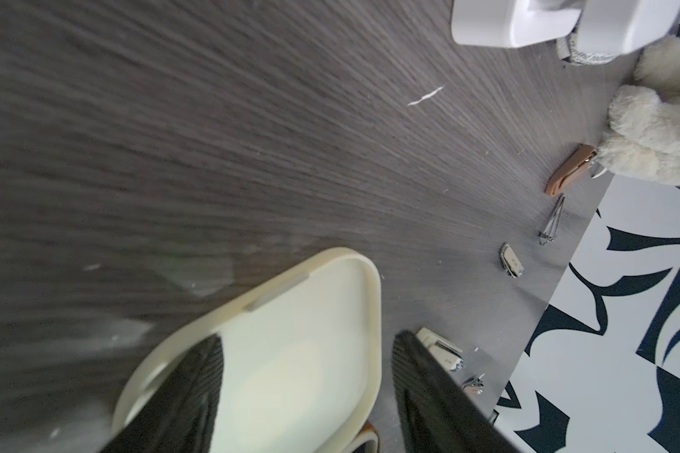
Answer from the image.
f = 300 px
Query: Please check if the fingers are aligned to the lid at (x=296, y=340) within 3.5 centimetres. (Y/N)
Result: Y.
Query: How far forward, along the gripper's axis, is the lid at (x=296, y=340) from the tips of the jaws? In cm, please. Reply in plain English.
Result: In the pointing direction, the distance still to close between the jaws and the lid at (x=296, y=340) is 1.6 centimetres.
